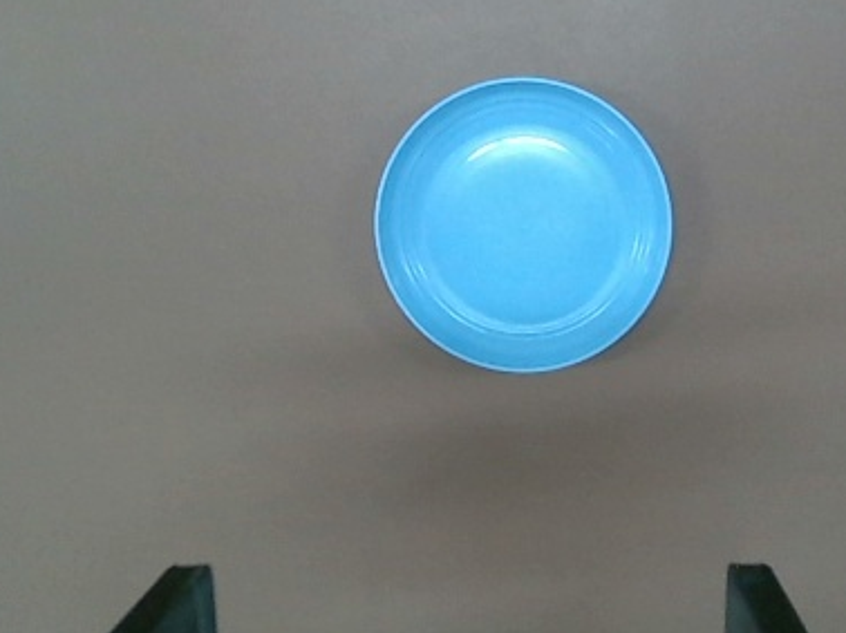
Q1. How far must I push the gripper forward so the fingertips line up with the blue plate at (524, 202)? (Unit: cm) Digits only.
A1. 43.2

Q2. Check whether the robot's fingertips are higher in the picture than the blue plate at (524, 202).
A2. no

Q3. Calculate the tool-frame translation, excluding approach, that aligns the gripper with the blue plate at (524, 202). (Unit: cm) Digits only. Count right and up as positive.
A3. 0.7, 6.1

